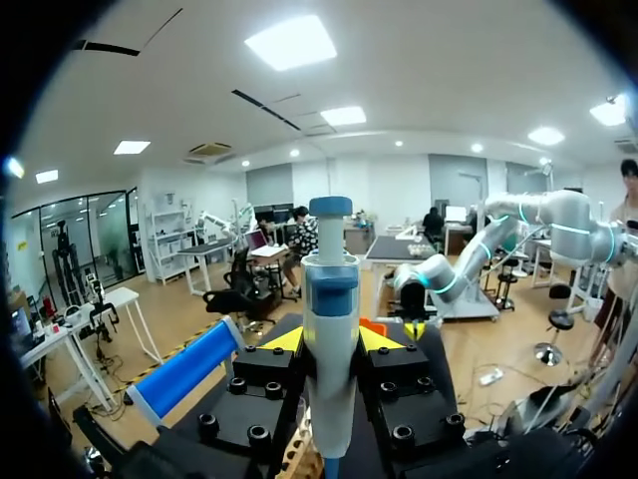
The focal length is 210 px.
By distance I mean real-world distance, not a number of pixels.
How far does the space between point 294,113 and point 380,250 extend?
226.4 centimetres

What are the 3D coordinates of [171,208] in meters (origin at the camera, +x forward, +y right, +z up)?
(3.683, -3.503, 0.934)

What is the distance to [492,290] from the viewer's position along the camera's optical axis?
2455 mm

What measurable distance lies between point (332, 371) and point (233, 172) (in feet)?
21.922

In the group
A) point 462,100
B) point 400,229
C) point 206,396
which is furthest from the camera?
point 400,229

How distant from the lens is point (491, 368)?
1.155m

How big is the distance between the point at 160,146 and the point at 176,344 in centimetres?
310.7

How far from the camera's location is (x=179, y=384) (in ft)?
0.800

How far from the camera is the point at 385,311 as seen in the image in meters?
2.376

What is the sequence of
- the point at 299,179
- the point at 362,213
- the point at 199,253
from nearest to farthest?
the point at 199,253 → the point at 362,213 → the point at 299,179

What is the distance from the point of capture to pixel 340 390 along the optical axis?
0.265 ft

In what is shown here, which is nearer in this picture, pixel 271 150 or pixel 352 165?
pixel 271 150

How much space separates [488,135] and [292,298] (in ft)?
14.885

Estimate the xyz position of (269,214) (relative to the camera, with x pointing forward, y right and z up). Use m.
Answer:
(5.934, -1.745, 1.047)

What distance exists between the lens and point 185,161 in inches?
139.57

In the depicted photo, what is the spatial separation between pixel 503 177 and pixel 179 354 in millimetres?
6569

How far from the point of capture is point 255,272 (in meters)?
3.036

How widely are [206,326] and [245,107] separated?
2.752m

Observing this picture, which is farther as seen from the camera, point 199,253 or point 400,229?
point 400,229

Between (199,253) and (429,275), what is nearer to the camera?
(429,275)

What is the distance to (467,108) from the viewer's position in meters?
1.992

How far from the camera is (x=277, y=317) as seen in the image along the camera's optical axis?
2361mm

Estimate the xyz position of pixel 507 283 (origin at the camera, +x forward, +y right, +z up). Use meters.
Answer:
(1.929, 2.227, -0.423)
